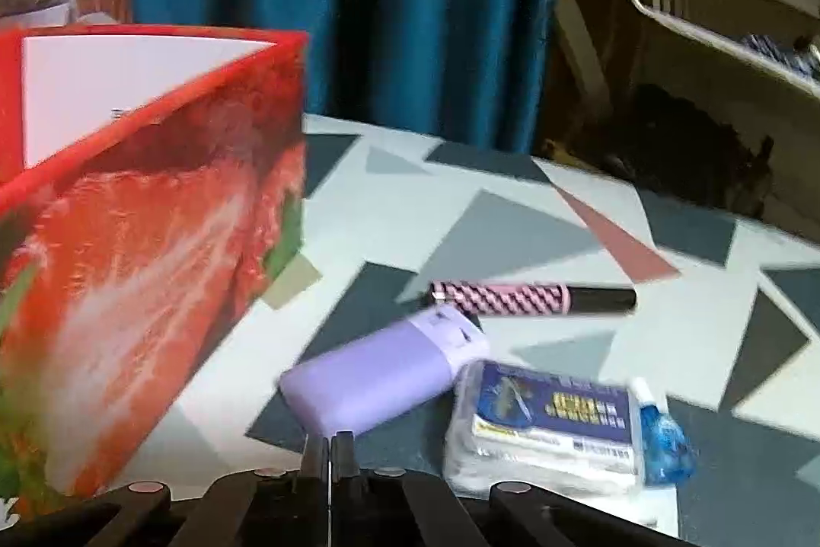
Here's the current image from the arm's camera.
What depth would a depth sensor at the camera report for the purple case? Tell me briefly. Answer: The z-distance from the camera to the purple case is 23.6 centimeters.
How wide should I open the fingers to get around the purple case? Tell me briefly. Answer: To fit around the purple case, the fingers should spread 3.9 centimeters.
